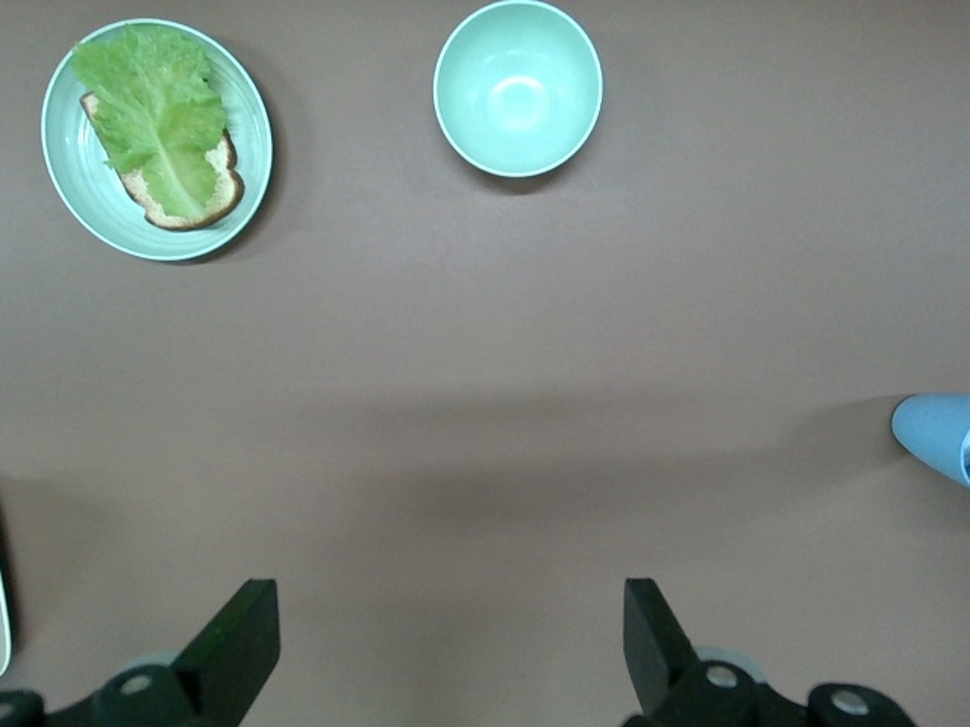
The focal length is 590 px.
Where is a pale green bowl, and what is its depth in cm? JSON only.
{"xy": [517, 74], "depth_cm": 50.1}
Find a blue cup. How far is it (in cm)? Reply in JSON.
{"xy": [931, 423], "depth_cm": 50.0}
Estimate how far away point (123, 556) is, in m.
0.592
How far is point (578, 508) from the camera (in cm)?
57.5
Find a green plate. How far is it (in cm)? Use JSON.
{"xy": [93, 193], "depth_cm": 52.2}
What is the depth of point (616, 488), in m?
0.571
